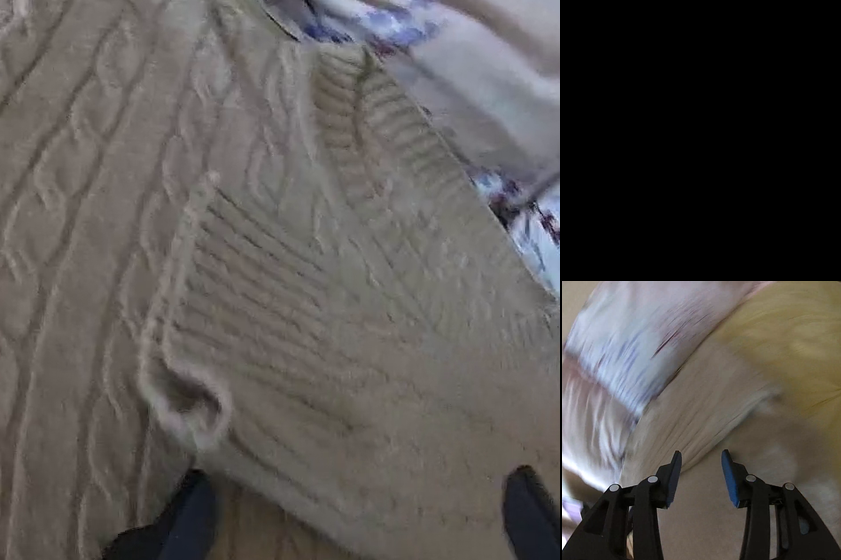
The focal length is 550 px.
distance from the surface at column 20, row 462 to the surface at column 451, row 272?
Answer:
0.203 metres.
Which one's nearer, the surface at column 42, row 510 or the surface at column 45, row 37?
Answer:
The surface at column 42, row 510.
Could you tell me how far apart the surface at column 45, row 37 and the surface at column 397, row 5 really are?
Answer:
0.124 metres.
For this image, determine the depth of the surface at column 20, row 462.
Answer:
0.092 metres.
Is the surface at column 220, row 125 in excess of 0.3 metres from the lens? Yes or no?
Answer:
No.
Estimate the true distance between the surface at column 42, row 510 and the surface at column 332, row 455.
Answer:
0.090 metres.
